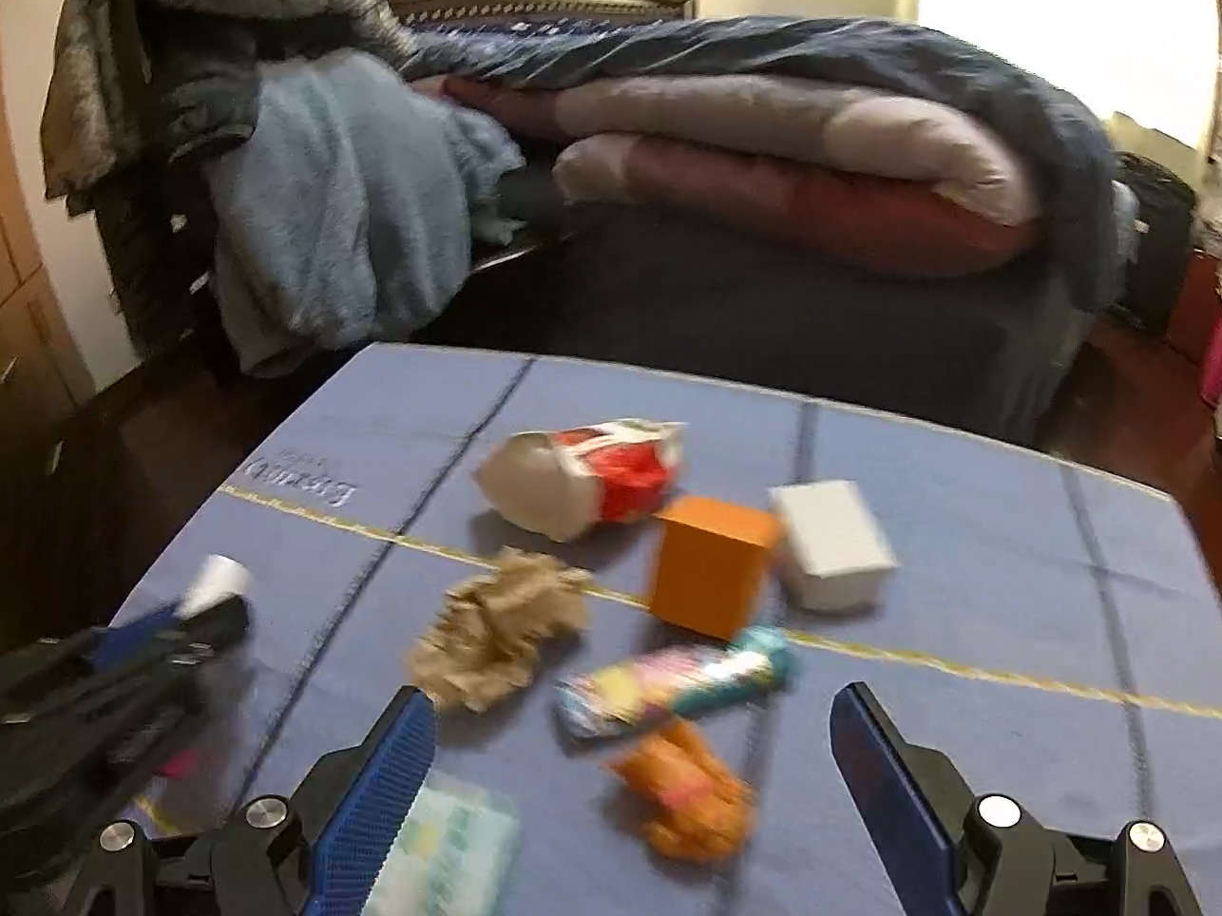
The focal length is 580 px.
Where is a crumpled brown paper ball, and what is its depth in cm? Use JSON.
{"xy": [502, 629], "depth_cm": 17.8}
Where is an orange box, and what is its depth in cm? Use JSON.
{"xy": [711, 562], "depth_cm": 18.3}
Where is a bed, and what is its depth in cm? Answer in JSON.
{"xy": [735, 168], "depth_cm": 48.1}
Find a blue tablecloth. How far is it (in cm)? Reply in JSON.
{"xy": [972, 548], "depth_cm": 23.3}
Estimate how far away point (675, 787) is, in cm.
15.0
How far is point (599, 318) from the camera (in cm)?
72.0
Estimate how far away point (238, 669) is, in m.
0.194
